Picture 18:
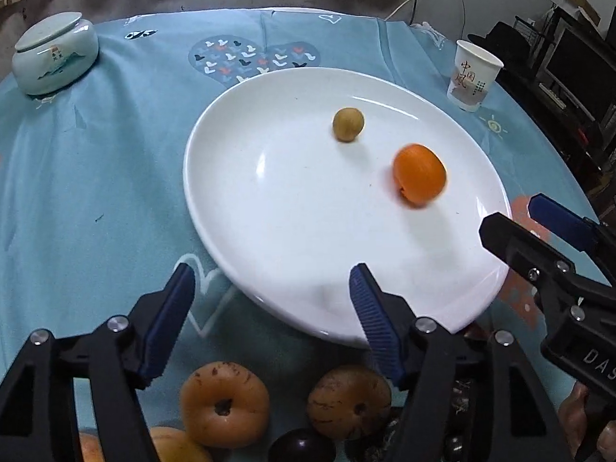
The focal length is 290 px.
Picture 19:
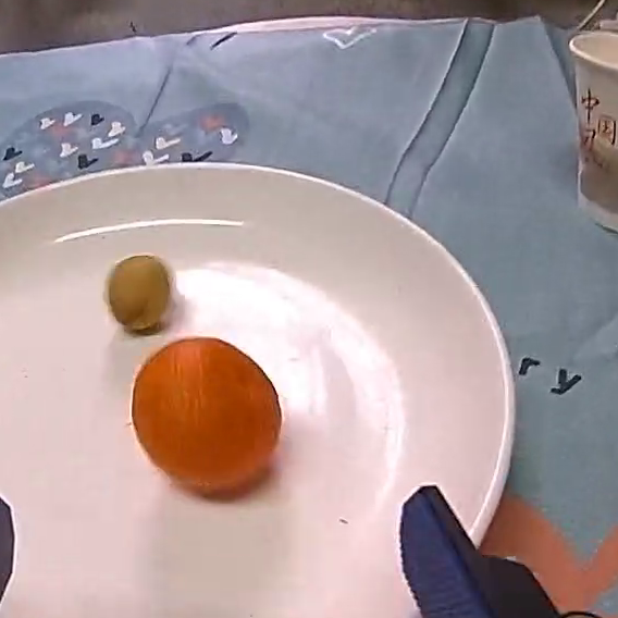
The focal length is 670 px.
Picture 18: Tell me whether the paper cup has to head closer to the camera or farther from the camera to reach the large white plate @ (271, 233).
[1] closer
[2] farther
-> [1]
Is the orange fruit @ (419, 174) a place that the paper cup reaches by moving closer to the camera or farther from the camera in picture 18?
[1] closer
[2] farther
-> [1]
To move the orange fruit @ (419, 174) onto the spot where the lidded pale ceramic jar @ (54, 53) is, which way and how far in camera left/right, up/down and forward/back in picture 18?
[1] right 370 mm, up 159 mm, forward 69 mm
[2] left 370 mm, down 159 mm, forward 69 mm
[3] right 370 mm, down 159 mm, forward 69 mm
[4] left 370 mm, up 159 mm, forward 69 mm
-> [4]
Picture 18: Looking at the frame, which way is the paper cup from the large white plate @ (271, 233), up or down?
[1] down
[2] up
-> [2]
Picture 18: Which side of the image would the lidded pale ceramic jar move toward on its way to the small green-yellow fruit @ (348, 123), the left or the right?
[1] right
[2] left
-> [1]
